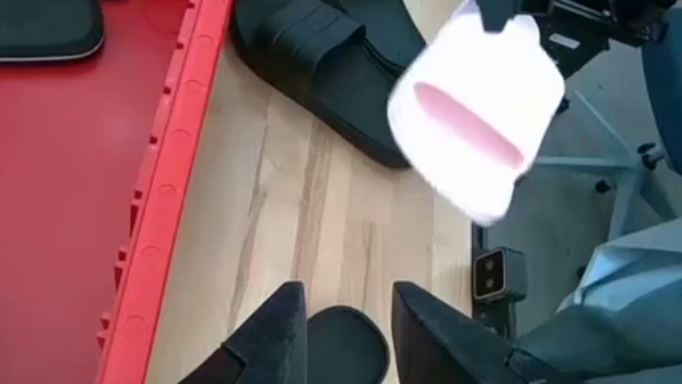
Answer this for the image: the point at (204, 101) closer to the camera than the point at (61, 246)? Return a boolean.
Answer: True
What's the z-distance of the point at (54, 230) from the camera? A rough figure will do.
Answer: Approximately 39 centimetres
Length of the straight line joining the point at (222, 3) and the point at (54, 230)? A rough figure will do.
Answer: Approximately 23 centimetres
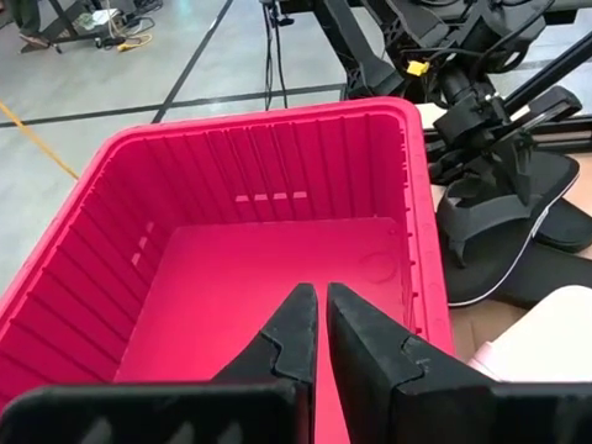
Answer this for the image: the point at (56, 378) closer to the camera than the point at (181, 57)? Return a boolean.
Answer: True
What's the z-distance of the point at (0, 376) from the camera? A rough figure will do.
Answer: Approximately 37 centimetres
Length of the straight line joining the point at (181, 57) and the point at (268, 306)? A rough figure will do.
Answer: Approximately 319 centimetres
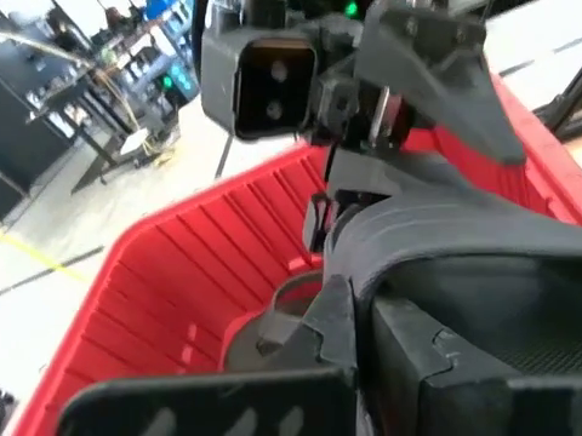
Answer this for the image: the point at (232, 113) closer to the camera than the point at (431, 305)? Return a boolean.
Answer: False
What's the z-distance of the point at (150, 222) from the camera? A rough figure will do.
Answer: Approximately 47 centimetres
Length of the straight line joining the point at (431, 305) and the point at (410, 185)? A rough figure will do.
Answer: Approximately 6 centimetres
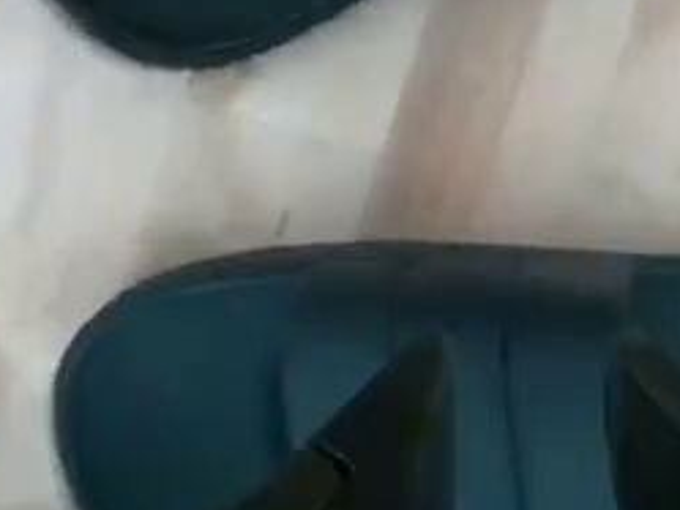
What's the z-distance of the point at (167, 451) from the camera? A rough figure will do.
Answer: Approximately 20 centimetres
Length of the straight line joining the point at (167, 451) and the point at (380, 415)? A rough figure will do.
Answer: Approximately 13 centimetres
